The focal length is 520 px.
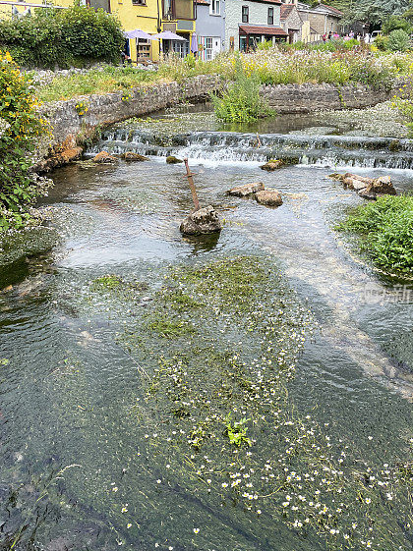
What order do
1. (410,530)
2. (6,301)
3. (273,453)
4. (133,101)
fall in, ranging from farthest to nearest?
(133,101) → (6,301) → (273,453) → (410,530)

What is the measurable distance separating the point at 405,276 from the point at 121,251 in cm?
492

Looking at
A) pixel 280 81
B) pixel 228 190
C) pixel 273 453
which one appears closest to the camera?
pixel 273 453

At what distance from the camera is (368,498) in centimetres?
426

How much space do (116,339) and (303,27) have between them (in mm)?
65988

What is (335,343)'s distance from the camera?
651 cm

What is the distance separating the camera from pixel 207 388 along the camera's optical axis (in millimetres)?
5707

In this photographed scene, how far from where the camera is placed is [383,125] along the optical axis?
20.8 metres

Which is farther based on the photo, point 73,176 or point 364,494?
point 73,176

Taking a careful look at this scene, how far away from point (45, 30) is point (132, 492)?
974 inches

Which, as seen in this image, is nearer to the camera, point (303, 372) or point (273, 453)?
point (273, 453)

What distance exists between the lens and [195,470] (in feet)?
15.2

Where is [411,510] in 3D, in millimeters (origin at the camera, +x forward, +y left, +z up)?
(4139, -1680, -1928)

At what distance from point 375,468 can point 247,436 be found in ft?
3.96

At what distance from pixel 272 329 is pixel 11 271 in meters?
4.49

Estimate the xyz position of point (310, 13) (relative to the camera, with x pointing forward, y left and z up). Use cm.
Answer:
(6511, -1287, 3236)

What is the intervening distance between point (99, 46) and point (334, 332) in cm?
2568

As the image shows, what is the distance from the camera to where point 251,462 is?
4680 mm

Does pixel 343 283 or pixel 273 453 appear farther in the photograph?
pixel 343 283

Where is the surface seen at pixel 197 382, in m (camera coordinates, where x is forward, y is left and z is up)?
(5.82, 0.10, -1.20)

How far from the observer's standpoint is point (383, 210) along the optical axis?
1039 cm

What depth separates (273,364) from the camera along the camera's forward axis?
6.09 metres

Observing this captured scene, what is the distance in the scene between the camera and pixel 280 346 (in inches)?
254
